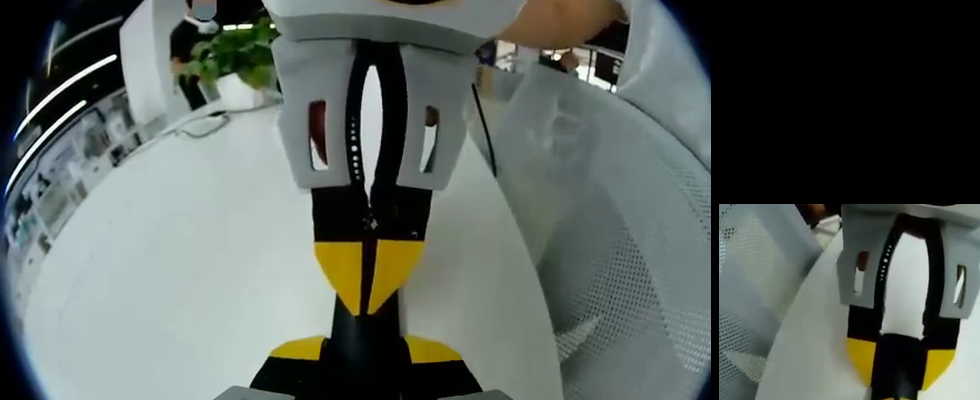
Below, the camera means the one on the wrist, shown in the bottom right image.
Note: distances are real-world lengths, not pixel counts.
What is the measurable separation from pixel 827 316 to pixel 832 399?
80 mm

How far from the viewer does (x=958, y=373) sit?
0.126 meters

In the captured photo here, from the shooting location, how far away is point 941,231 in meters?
0.081

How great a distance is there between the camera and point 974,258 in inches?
3.08

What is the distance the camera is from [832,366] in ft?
0.487

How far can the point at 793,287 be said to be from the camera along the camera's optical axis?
0.224 metres

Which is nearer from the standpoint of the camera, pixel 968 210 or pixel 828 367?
pixel 968 210

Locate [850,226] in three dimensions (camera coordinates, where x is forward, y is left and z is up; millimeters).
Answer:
(93, 1, 43)

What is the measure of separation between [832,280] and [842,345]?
77 millimetres

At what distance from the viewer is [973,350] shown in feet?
0.440

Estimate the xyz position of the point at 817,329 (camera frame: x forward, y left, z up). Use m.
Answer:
(0.169, 0.033, -0.026)

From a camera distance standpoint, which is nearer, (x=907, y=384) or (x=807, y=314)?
(x=907, y=384)

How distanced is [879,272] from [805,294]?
0.115m

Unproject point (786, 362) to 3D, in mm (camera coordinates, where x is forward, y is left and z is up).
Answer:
(155, 65, -56)

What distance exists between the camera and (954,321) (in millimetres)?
92

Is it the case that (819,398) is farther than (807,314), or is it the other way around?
(807,314)

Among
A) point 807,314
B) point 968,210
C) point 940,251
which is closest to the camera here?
point 968,210

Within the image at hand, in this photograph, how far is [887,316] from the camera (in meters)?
0.167

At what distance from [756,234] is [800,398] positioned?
176 millimetres

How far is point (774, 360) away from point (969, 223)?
194 millimetres

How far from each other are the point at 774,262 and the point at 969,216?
0.202m

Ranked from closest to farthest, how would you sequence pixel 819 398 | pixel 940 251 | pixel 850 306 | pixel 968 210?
pixel 968 210 < pixel 940 251 < pixel 850 306 < pixel 819 398

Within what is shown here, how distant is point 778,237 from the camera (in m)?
0.190
